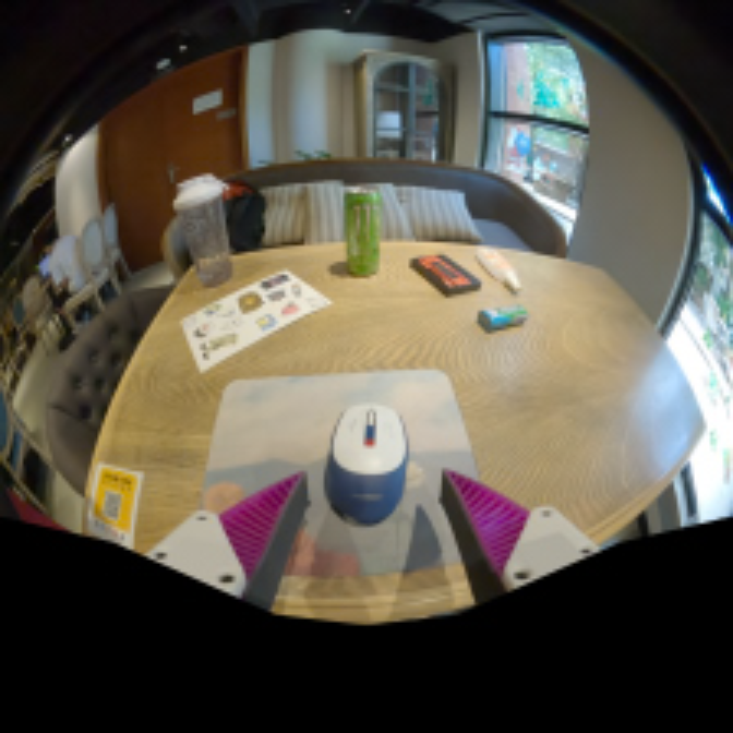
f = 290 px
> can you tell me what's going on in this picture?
it's a fisheye view of a gripper with purple ridged fingers reaching over a wooden table with several small items on it, with a sofa and windows in the background.
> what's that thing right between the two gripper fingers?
it's a white and blue computer mouse.
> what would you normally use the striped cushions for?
they're for leaning on to make sitting on the sofa more comfortable.
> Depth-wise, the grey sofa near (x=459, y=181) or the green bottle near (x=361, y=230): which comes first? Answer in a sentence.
Measured from the camera, the closer of the grey sofa near (x=459, y=181) and the green bottle near (x=361, y=230) is the green bottle.
